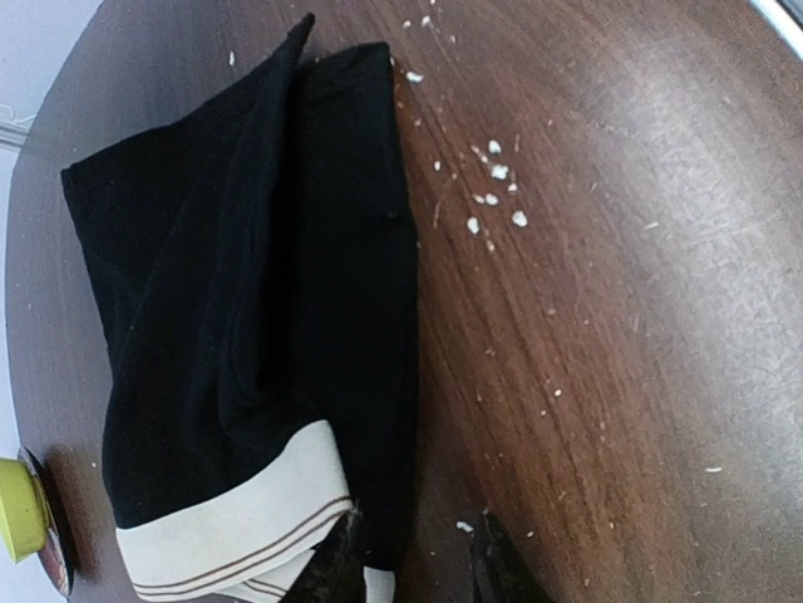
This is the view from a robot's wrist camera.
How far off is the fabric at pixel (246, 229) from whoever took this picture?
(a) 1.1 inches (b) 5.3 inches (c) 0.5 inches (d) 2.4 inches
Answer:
b
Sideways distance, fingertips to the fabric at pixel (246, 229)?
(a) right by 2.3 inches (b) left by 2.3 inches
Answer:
b
